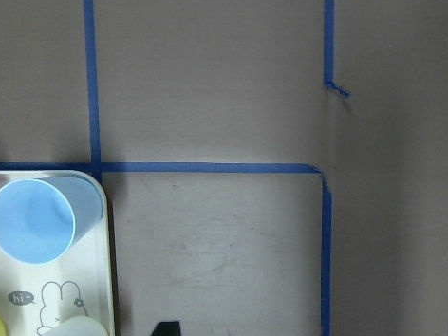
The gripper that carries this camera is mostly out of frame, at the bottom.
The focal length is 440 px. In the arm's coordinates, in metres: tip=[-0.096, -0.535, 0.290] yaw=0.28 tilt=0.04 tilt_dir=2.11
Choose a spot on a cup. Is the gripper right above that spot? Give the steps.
Cup: at (37, 216)
Where the gripper would land: (302, 204)
Error right in the picture ≈ -0.264 m
Error up in the picture ≈ -0.002 m
Picture right, in the arm's axes = (cos(yaw), sin(yaw)) = (cos(0.28), sin(0.28)) = (0.961, 0.276)
Picture up, in the arm's axes = (-sin(yaw), cos(yaw)) = (-0.276, 0.961)
Move = error right × picture right + error up × picture up = -0.264 × (0.961, 0.276) + (-0.002) × (-0.276, 0.961) = (-0.253, -0.075) m
Target = tip + move = (-0.096, -0.535) + (-0.253, -0.075) = (-0.349, -0.610) m
Distance to move = √((-0.253)² + (-0.075)²) = 0.264 m
Lined up (within 0.02 m)? 0.264 ≥ 0.02, so no
